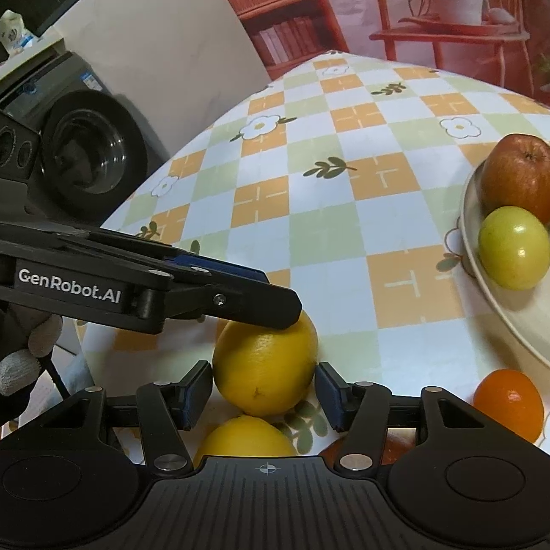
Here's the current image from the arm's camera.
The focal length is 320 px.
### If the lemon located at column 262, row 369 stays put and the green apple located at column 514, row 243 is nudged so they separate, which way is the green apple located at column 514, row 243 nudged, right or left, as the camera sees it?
right

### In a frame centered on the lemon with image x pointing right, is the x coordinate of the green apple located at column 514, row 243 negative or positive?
positive

